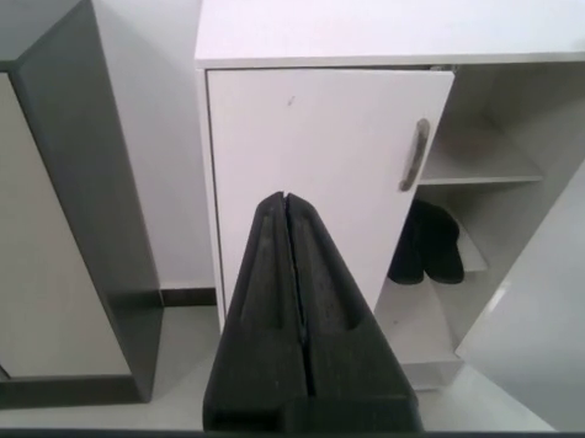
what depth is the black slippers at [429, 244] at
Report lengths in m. Approximately 0.781 meters.
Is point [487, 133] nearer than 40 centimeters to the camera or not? No.
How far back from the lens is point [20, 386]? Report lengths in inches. Approximately 31.2 inches.
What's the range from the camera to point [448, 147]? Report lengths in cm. Approximately 68.3 centimeters.
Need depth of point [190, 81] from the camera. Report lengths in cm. Approximately 68.7 centimeters.
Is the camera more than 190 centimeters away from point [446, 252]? No.
